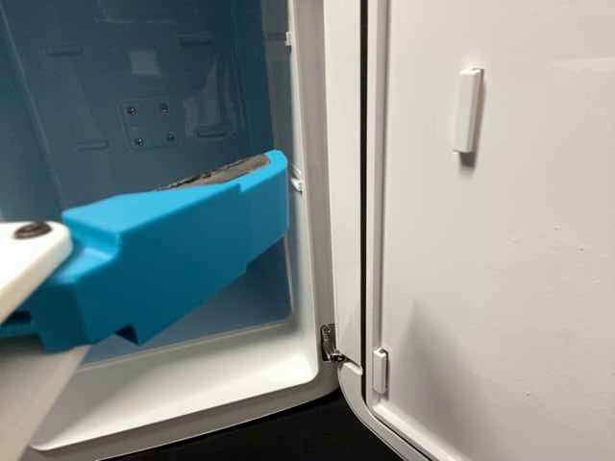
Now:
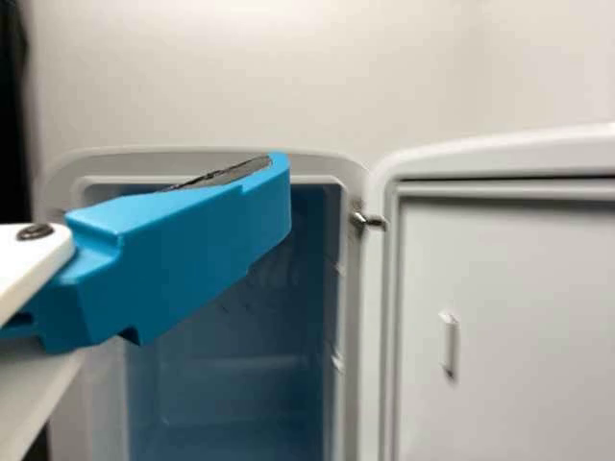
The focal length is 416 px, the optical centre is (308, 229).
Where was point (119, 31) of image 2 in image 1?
out of view
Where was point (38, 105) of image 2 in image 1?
out of view
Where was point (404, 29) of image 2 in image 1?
out of view
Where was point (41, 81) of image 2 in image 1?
out of view
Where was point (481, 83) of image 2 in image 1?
out of view
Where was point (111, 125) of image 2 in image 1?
out of view
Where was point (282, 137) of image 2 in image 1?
out of view
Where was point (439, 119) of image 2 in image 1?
out of view
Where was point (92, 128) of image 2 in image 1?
out of view
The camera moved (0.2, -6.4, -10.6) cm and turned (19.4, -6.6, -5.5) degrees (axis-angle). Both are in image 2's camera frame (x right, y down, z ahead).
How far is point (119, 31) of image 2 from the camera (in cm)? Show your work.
Same point in image 1: out of view, so can't triangulate
Depth by eye ≈ 51.5 cm
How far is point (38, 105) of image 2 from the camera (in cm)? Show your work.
Same point in image 1: out of view, so can't triangulate
Depth by eye ≈ 50.5 cm
